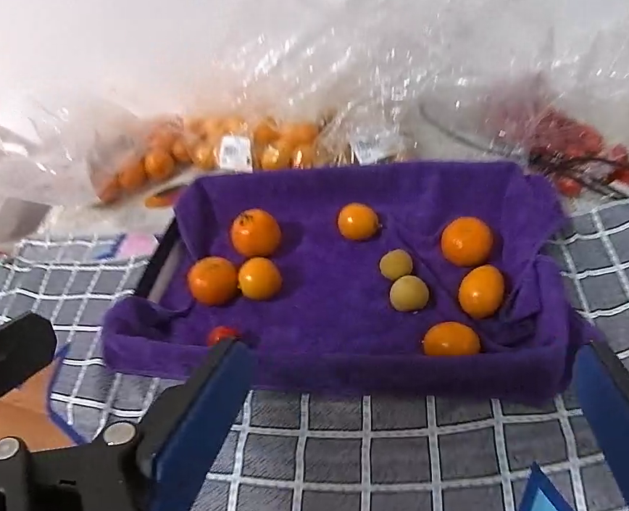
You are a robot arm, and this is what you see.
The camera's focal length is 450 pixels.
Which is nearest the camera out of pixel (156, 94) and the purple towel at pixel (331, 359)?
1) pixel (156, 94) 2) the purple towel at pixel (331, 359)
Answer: 2
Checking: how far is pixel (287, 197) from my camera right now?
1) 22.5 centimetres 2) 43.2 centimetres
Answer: 2
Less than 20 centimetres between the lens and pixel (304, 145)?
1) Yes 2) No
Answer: 2
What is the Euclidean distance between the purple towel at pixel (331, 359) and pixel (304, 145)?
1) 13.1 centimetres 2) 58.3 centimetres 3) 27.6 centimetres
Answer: 3
